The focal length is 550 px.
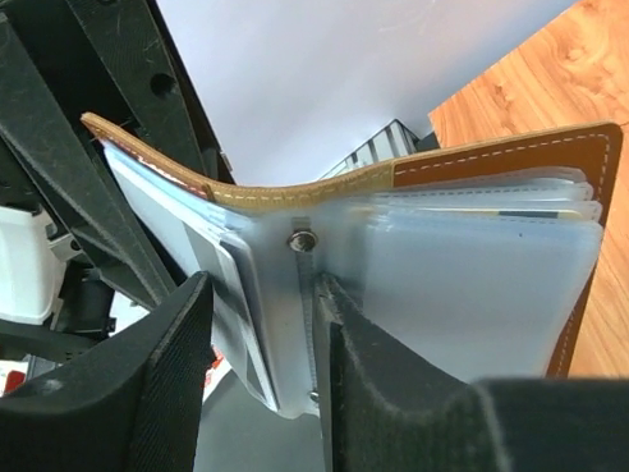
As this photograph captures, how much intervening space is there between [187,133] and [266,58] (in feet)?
1.617

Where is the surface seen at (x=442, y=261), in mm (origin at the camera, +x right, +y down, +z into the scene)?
(33, 7, 146)

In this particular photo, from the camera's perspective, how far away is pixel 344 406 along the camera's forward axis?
0.095 m

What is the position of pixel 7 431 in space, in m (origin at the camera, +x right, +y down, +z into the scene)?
(-0.025, 0.016, 0.044)

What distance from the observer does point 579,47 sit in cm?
56.4

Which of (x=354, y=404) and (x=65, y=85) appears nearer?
(x=354, y=404)

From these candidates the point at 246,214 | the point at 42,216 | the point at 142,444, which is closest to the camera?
the point at 142,444

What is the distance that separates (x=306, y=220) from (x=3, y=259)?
32.7 cm

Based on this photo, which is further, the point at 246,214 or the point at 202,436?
the point at 202,436

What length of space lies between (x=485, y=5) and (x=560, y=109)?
0.157 meters

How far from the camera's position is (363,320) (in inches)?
4.28

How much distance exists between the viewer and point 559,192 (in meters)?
0.145

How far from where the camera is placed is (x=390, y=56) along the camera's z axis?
65.2cm

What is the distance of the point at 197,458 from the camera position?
0.721 meters

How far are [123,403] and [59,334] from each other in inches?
17.48

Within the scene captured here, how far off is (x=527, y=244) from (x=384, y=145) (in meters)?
0.591

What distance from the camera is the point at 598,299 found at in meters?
0.447

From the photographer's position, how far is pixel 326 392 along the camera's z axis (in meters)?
0.123

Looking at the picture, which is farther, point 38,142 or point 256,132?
point 256,132

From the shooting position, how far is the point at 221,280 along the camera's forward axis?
0.152 meters

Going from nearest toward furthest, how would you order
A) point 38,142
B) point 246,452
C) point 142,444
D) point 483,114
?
point 142,444 → point 38,142 → point 483,114 → point 246,452

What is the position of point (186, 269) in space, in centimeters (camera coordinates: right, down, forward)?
(-3.9, 1.0, 16.3)

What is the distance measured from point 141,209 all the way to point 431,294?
8.7 cm
